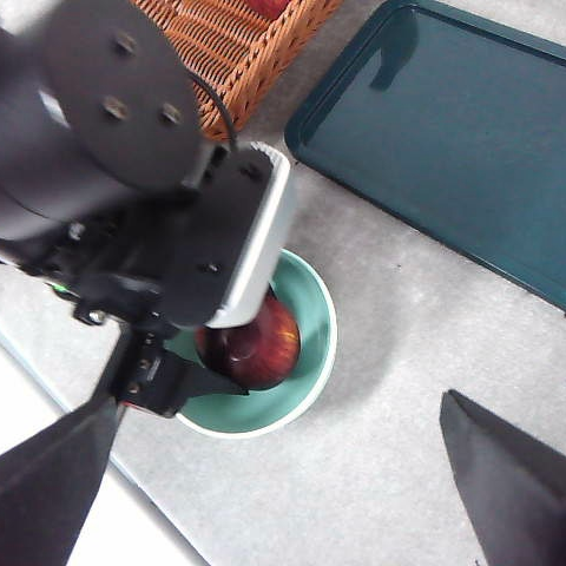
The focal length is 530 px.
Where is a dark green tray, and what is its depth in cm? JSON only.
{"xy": [481, 155], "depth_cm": 36.4}
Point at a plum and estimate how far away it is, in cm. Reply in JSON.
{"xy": [251, 344], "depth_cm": 30.6}
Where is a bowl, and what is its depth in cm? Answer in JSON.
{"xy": [307, 301], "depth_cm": 33.3}
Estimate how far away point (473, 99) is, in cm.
37.9
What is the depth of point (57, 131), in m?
0.131
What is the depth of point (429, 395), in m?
0.327
